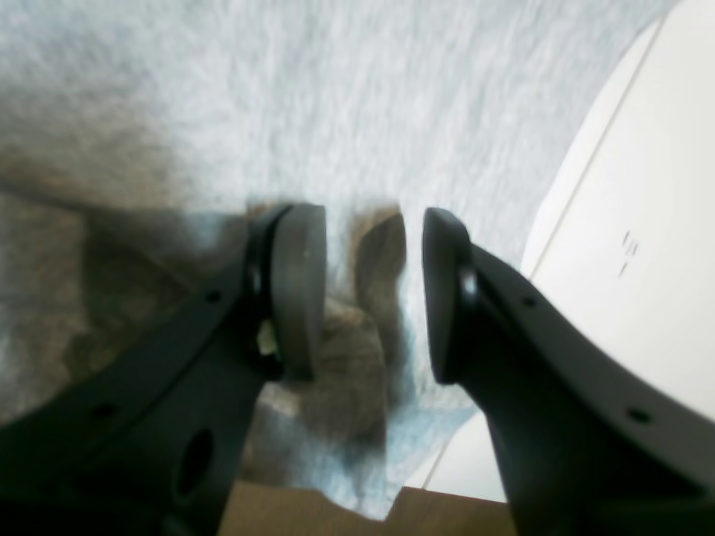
Of the point at (184,192) and the point at (506,321), the one farther from the camera is the point at (184,192).
Along the camera's viewing axis, the point at (378,184) is 10.9 cm out.
Weighing the point at (703,293) against the point at (557,247) for camera distance, the nearer is the point at (557,247).
